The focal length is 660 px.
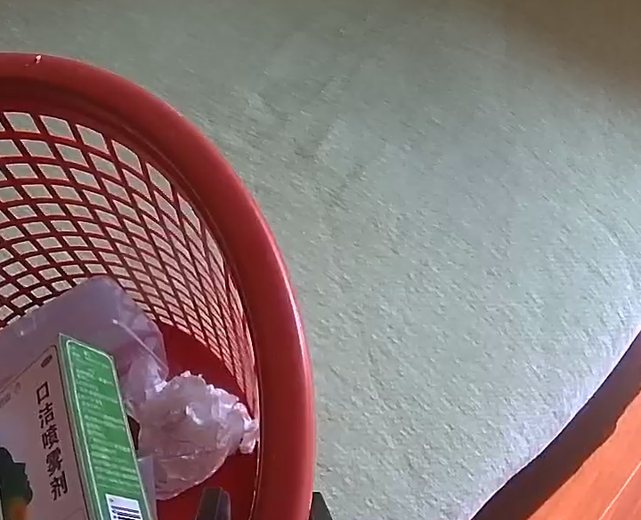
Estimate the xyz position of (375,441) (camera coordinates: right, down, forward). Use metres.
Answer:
(0.030, 0.095, 0.360)

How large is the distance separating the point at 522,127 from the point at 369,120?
101 mm

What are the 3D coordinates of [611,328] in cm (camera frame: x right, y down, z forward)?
(17.9, 3.8, 40.2)

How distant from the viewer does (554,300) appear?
15.65 inches

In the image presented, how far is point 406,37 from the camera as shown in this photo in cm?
45.7

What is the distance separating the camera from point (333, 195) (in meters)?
0.407

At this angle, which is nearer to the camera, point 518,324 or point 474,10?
point 518,324

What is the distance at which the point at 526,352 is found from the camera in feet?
1.265

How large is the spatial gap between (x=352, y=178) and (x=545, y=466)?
50.2 cm

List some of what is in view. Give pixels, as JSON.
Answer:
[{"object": "green-and-white box", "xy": [68, 445]}]

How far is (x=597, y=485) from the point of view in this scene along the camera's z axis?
2.429 ft

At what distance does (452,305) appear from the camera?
0.389 m

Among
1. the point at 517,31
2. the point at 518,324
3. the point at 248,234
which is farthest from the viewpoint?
the point at 517,31

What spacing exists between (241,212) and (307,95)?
1.041 feet

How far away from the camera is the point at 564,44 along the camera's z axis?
47.1 cm

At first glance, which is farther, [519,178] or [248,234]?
[519,178]

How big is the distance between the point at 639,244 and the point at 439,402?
176 millimetres

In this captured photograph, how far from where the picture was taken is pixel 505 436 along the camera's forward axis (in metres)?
0.373
